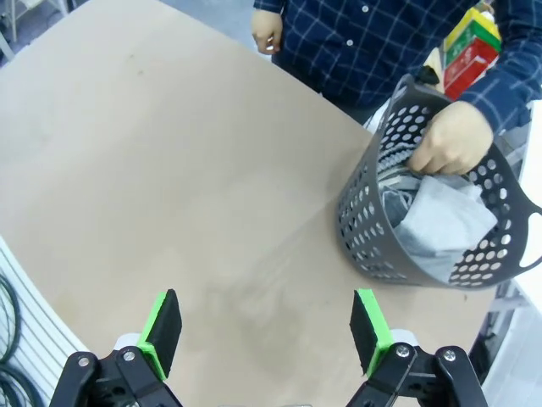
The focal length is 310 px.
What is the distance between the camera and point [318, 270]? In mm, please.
About 452 millimetres
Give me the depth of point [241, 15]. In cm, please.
About 171.5 centimetres
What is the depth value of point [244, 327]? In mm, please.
About 415 millimetres
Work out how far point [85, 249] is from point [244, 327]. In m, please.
About 0.268 metres
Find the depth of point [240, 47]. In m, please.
About 0.559 metres
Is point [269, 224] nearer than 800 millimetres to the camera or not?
Yes
